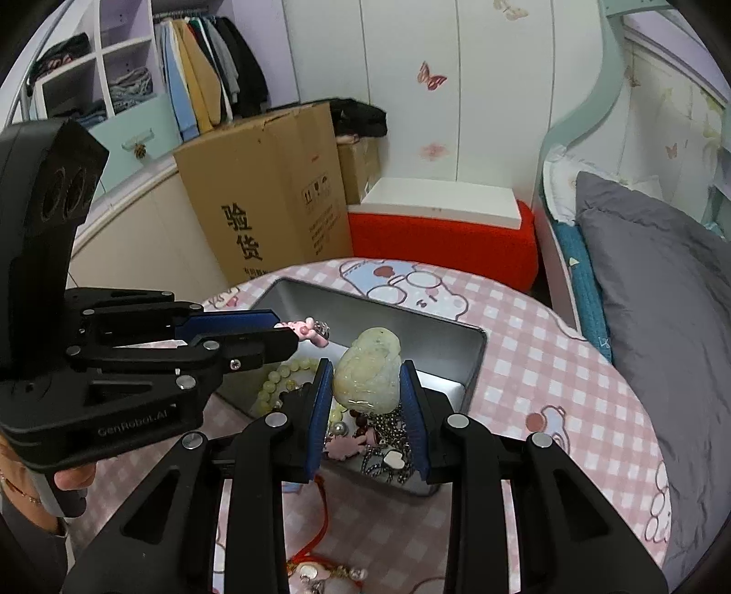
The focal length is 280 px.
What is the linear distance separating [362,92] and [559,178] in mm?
909

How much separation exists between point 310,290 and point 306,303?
1.8cm

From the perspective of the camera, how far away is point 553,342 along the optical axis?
0.20m

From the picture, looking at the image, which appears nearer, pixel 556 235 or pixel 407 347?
pixel 407 347

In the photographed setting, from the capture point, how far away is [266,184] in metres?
0.67

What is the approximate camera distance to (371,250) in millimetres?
1175

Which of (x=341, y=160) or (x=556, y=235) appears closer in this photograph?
(x=556, y=235)

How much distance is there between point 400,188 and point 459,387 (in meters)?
1.12

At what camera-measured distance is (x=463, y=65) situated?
795mm

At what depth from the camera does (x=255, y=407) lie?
0.19m

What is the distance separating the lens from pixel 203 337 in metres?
0.10

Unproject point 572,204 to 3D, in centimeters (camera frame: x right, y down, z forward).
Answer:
(77.3, -34.4, 79.8)

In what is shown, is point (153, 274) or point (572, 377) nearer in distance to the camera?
point (572, 377)

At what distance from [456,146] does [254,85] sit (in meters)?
0.94

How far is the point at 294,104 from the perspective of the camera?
108.7 cm

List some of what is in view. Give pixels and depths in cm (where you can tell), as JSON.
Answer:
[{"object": "silver chain", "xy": [389, 430]}, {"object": "pale green jade pendant", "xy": [368, 377], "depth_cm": 11.6}, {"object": "silver metal tin", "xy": [439, 338], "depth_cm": 16.5}, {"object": "red stool", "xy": [439, 242], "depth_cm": 104.3}, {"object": "cardboard box", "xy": [274, 192], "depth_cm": 68.6}]

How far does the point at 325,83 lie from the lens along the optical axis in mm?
1011

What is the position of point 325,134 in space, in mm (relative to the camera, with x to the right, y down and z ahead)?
(-121, -518, 787)
